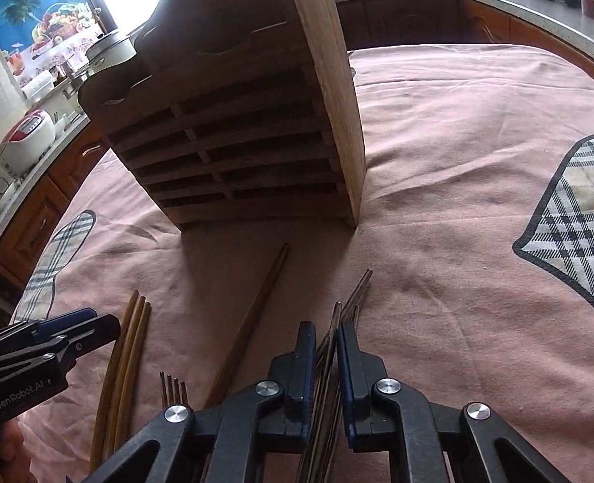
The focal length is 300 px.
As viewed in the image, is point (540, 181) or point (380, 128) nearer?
point (540, 181)

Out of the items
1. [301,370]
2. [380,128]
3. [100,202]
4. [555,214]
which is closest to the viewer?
[301,370]

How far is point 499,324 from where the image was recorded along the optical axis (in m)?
0.10

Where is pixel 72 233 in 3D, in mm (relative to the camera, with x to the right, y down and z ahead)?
(-292, -14, 301)

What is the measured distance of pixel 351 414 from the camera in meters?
0.07

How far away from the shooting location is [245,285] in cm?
16.4

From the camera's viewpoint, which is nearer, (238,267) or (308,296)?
(308,296)

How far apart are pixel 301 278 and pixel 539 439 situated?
141 millimetres

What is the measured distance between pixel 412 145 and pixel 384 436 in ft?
0.62

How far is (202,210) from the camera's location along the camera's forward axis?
7.64 inches

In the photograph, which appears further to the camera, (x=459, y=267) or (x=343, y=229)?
(x=343, y=229)

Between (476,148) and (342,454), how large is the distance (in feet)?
0.67

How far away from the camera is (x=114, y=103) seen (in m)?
0.13

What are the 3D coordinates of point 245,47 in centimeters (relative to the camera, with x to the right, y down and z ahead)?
(-2.2, -7.5, 9.6)

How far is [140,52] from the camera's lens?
0.10 metres

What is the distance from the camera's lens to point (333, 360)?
4.74 inches

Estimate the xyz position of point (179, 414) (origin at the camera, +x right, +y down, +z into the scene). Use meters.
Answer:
(-0.033, 0.046, 0.066)

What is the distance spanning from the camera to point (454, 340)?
4.29 inches

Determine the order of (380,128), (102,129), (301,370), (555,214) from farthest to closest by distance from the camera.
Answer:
(380,128) > (102,129) > (555,214) > (301,370)

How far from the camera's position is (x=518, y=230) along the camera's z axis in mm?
128

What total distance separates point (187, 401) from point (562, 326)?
0.614 ft

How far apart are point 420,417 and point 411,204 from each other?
0.419 ft

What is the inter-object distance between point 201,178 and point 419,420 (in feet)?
0.53
